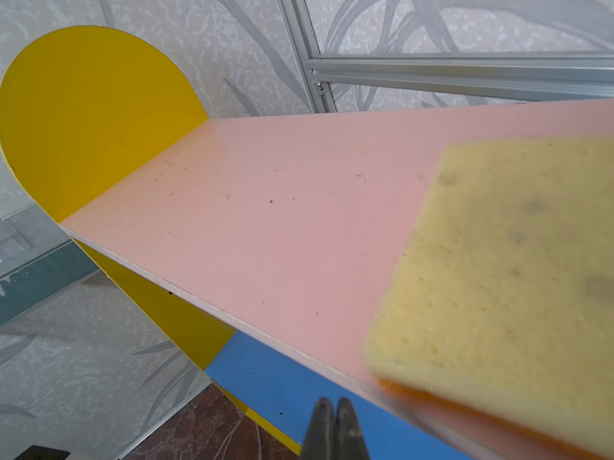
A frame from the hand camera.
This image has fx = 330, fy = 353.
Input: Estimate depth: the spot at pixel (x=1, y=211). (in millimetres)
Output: I'd estimate 459 millimetres.
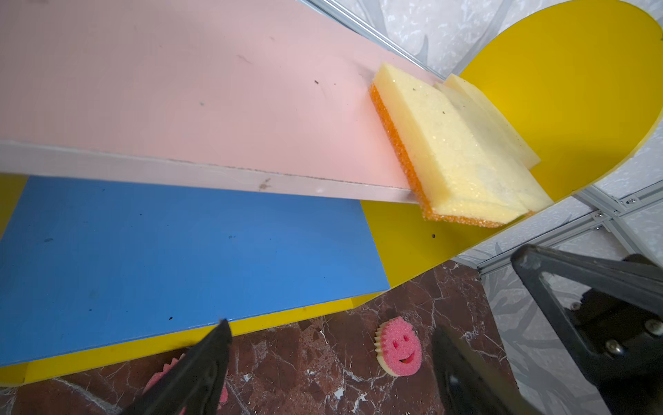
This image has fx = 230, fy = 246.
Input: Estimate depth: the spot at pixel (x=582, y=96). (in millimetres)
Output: I'd estimate 226 millimetres.
